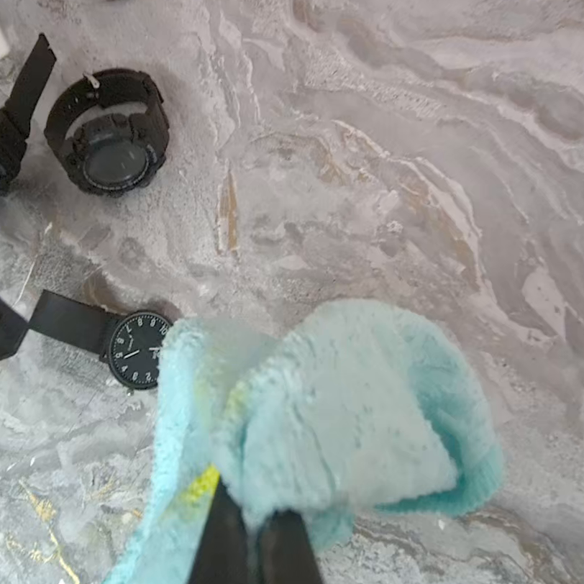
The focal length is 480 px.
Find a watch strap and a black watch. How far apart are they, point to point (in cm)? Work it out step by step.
Watch strap: at (65, 320), depth ≈ 25.7 cm
Black watch: at (113, 152), depth ≈ 27.8 cm
Gap across the image ≈ 8.9 cm
Depth gap = 27.8 - 25.7 = 2.1 cm
Distance = √(gap across the image² + depth gap²) = √(8.9² + 2.1²) = 9.1 cm
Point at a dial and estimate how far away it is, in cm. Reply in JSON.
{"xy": [137, 338], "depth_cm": 26.9}
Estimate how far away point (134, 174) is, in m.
0.295
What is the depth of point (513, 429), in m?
0.250
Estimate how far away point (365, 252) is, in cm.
28.6
